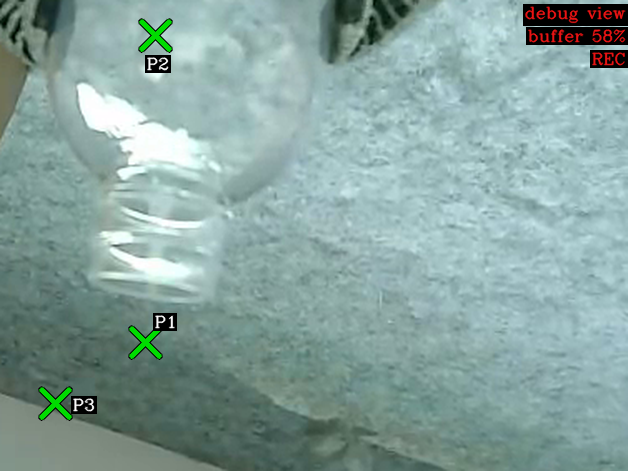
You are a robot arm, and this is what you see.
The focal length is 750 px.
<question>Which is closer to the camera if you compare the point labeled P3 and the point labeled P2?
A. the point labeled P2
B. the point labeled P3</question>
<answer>A</answer>
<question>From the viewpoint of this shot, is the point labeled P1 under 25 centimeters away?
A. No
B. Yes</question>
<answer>A</answer>
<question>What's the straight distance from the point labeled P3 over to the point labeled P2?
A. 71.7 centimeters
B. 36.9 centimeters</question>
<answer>B</answer>
